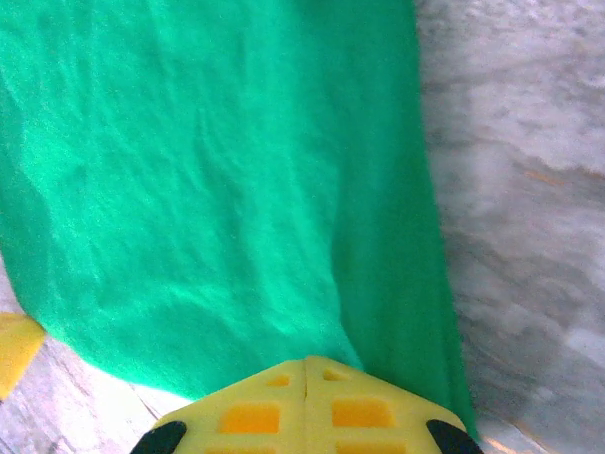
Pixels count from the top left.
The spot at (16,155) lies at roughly 182 mm from the camera.
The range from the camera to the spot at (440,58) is 74 mm.
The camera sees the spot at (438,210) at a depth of 82 mm.
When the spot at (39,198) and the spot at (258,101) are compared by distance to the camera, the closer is the spot at (258,101).
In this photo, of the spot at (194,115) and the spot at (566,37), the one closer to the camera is the spot at (566,37).
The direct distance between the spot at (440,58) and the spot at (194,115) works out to 65 mm.
